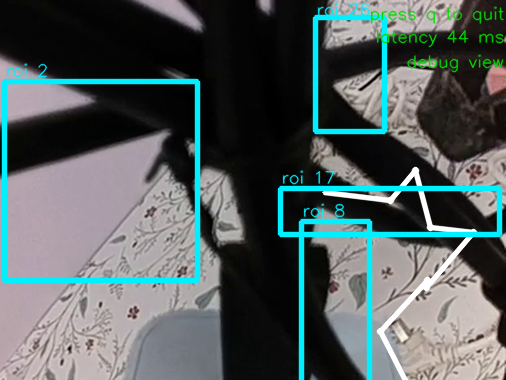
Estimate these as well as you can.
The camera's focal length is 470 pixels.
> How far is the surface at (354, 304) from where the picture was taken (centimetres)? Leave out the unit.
38.4
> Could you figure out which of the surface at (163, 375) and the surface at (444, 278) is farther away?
surface at (444, 278)
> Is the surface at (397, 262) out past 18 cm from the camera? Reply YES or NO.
YES
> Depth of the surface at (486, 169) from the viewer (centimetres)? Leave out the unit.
39.4
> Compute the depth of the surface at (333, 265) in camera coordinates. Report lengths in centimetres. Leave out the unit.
41.9
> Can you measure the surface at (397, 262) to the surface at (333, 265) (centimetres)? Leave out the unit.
6.0
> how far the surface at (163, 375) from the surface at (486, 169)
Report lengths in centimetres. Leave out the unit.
39.7
